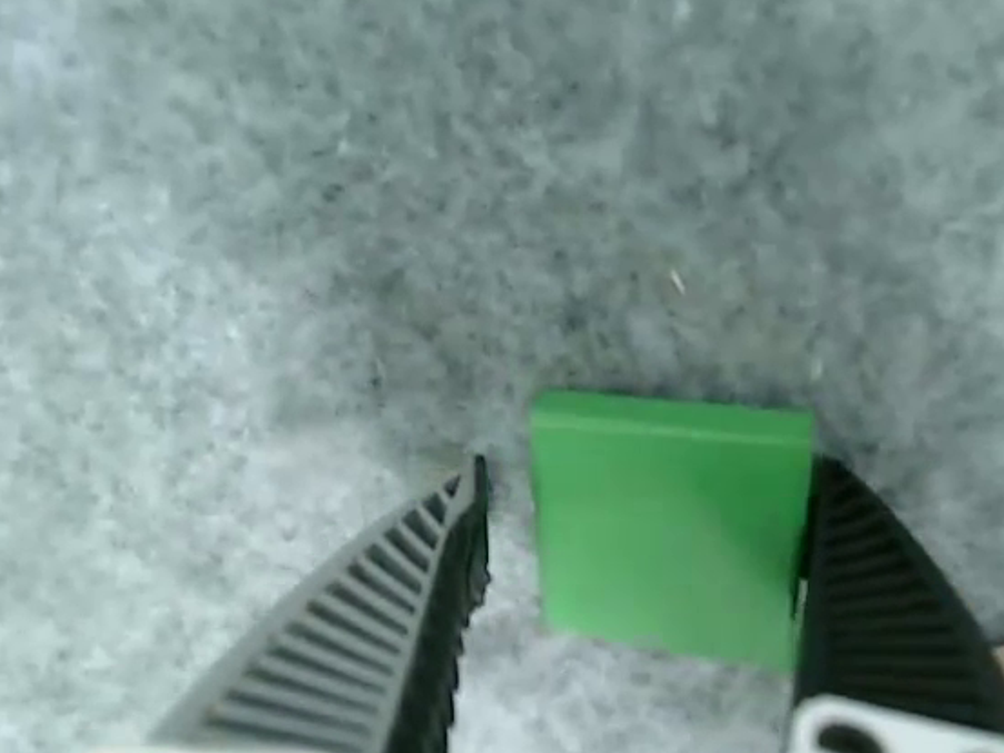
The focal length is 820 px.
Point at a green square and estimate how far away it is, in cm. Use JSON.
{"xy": [670, 503], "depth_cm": 10.7}
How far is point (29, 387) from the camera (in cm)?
10.8
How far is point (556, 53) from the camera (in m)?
0.09
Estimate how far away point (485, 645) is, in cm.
12.2
